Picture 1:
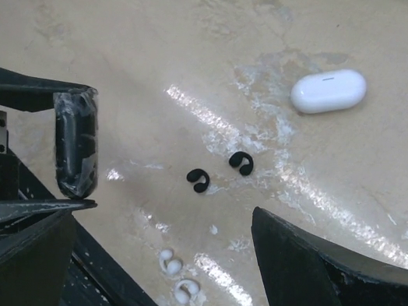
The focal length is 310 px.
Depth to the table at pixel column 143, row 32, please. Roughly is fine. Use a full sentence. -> The depth at the table at pixel column 143, row 32 is 395 millimeters.
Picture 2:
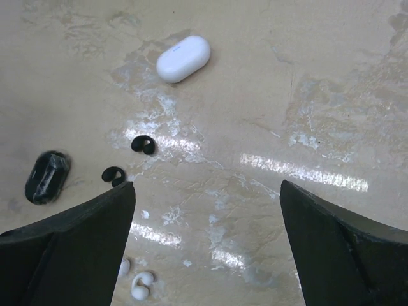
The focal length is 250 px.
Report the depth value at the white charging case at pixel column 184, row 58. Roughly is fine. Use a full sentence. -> In this image, the depth of the white charging case at pixel column 184, row 58 is roughly 277 millimeters.
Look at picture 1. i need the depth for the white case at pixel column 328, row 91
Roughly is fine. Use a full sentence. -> Seen from the camera, the white case at pixel column 328, row 91 lies at a depth of 293 millimeters.
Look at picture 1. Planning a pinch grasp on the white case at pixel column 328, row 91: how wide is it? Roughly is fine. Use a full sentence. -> In reality, the white case at pixel column 328, row 91 is 37 millimeters wide.
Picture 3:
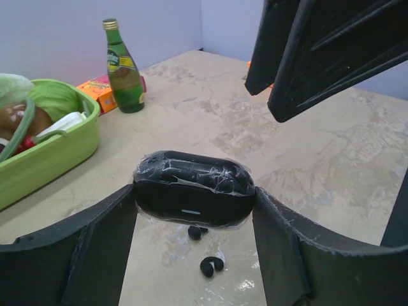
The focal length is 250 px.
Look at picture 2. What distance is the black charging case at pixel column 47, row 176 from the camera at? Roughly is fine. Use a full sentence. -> Along the camera's viewing axis, the black charging case at pixel column 47, row 176 is 287 millimeters out.
